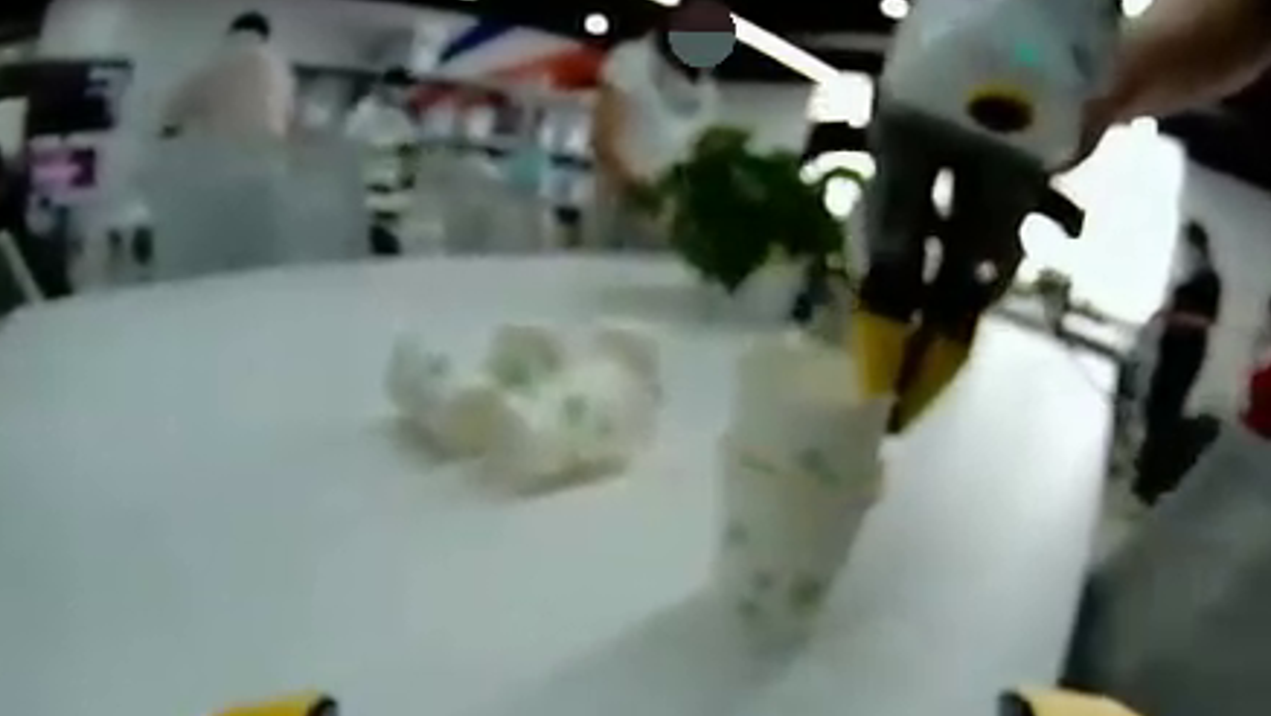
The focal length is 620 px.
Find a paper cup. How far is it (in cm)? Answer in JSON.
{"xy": [786, 531], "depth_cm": 24.2}
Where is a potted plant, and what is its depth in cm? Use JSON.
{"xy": [754, 231], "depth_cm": 84.5}
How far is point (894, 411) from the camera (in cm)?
23.6
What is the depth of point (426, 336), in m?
0.659
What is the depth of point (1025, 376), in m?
1.004
